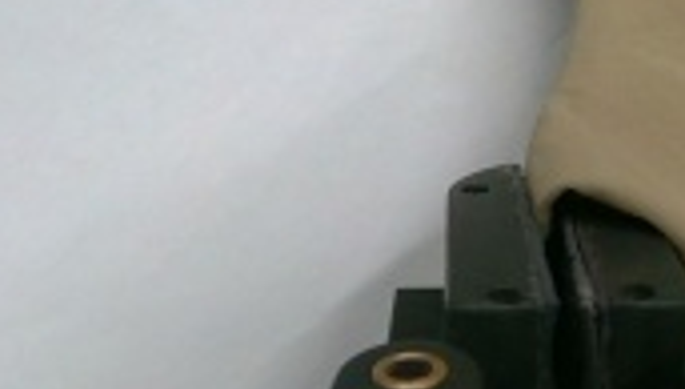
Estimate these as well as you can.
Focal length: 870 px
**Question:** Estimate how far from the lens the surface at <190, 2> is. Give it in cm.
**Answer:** Somewhere near 15.0 centimeters.

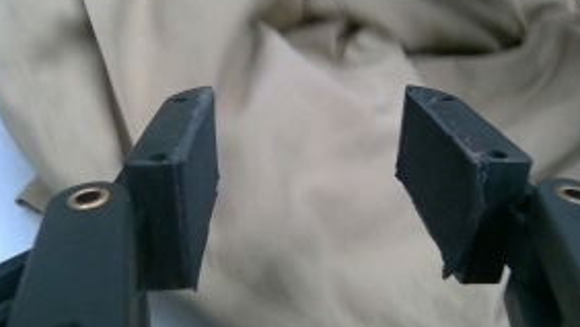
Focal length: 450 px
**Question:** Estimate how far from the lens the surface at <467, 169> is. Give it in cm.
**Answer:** Somewhere near 7.9 centimeters.

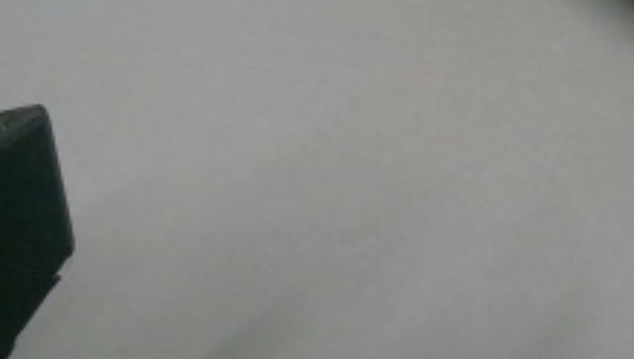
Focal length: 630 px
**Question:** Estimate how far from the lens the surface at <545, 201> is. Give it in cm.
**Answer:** Somewhere near 15.5 centimeters.

